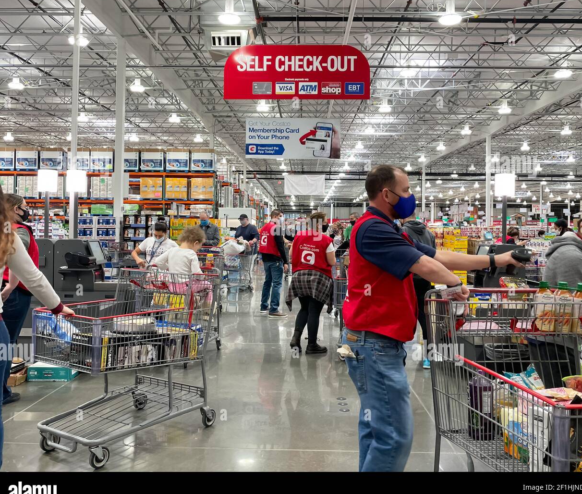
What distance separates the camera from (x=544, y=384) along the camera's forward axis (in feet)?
8.61

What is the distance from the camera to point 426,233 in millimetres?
5067

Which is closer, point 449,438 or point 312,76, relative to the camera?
point 449,438

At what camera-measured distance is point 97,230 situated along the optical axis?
12.5 m

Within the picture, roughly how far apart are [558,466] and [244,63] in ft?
22.7

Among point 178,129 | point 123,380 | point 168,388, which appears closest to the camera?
point 168,388

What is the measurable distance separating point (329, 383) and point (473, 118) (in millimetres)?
19591

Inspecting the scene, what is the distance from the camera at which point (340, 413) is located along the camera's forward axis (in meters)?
4.04

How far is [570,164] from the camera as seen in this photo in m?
34.8

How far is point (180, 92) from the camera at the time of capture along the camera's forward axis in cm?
1655

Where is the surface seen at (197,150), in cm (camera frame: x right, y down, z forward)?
(-270, -280, 1388)

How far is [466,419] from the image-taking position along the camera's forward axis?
2.43 metres

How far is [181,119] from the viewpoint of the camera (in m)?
23.5

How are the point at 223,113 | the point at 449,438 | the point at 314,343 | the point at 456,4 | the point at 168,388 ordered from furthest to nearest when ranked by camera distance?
the point at 223,113, the point at 456,4, the point at 314,343, the point at 168,388, the point at 449,438

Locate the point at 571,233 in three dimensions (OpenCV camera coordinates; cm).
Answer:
(174, -8, 295)

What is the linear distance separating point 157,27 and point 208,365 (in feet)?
35.9

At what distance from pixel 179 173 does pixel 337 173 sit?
1972cm

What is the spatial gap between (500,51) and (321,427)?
1426cm

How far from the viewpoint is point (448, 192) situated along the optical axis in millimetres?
48273

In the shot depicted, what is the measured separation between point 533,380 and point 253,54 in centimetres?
636

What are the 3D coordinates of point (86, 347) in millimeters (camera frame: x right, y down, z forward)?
(-1381, 677, 3241)

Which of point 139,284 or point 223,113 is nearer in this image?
point 139,284

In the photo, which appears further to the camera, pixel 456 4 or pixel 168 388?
pixel 456 4
